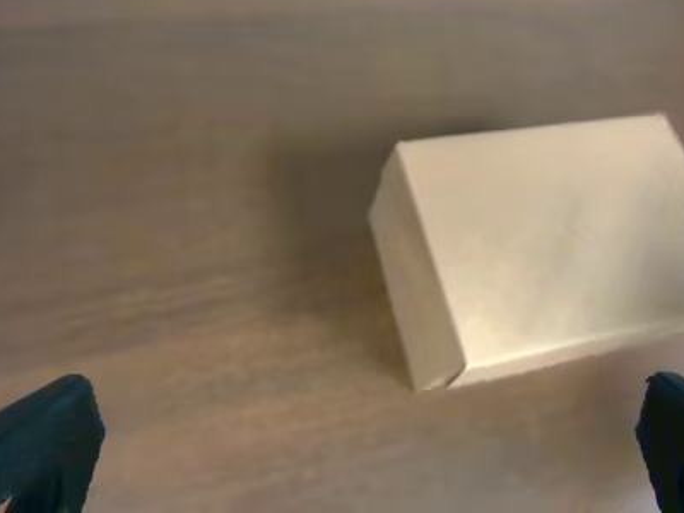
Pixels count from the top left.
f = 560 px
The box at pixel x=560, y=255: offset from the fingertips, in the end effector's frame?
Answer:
Right: 10.3cm / down: 9.0cm / forward: 19.8cm
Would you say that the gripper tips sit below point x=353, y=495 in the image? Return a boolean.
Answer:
False
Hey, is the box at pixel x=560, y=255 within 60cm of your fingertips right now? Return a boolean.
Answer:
True
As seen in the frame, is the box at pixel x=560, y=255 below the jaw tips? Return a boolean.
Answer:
False
